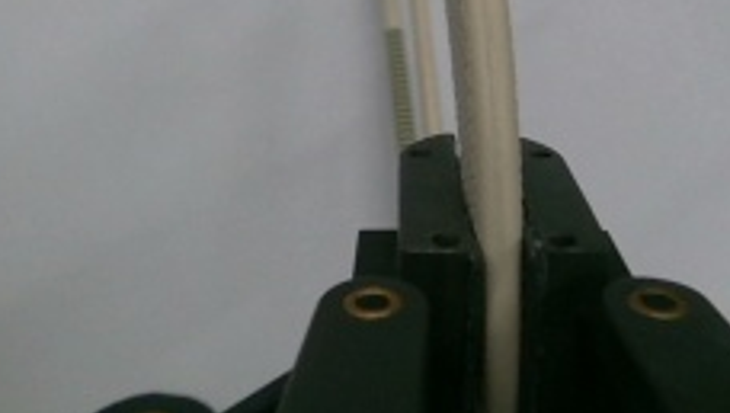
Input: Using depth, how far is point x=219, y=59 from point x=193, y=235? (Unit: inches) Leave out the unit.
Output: 2.5
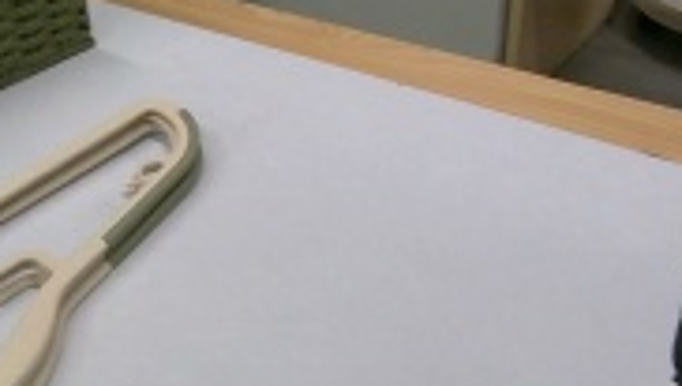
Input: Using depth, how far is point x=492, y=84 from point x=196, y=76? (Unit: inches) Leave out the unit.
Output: 7.8
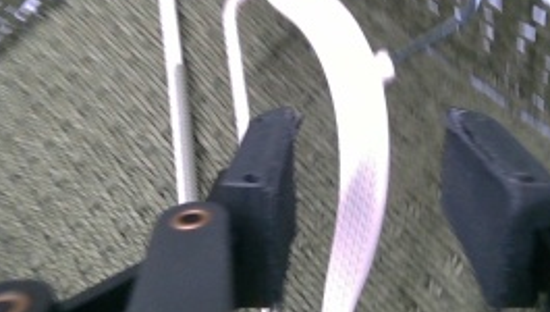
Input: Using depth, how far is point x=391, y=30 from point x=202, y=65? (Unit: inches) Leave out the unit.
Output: 4.1
